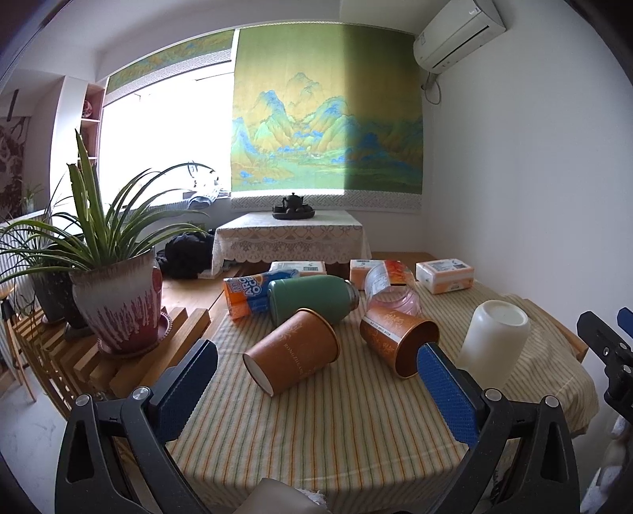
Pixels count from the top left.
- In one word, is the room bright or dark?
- Bright
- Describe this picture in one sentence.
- Two black grippers with blue pads reach toward a striped tablecloth holding brown cups, a green cylinder and other containers, with potted plants on the left and a window with a landscape blind behind.
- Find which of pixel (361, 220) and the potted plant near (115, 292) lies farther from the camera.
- Pixel (361, 220)
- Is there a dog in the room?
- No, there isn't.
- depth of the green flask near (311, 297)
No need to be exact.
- Approximately 13 inches
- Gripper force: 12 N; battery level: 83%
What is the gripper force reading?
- 12 N
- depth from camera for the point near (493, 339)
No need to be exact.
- Approximately 7 inches
